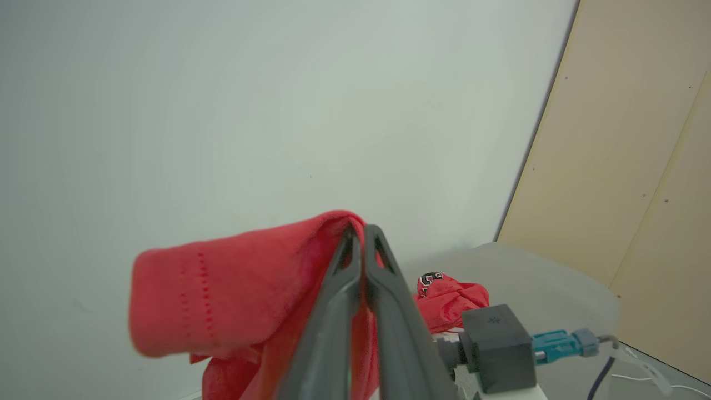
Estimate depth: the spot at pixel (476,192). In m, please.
Estimated at 1.236 m.

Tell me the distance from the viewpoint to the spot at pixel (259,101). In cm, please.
Roughly 51.0 cm.

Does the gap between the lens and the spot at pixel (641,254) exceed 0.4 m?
yep

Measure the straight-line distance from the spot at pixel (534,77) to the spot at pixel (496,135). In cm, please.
Close to 38.8 cm.

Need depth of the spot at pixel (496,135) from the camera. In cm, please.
Maybe 117.9 cm.

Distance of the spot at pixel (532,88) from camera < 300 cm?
yep

